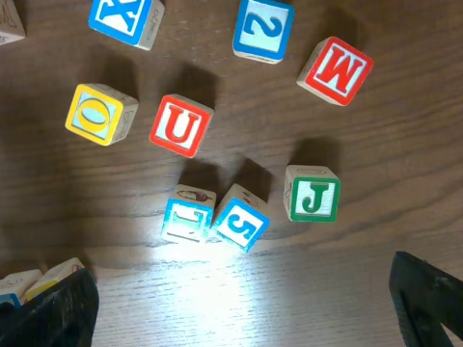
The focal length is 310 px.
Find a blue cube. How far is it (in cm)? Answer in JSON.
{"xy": [125, 19], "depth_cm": 17.3}
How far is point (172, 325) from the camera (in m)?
0.26
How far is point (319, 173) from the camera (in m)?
0.20
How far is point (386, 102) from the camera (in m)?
0.21
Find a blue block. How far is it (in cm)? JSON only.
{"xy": [265, 19], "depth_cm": 17.2}
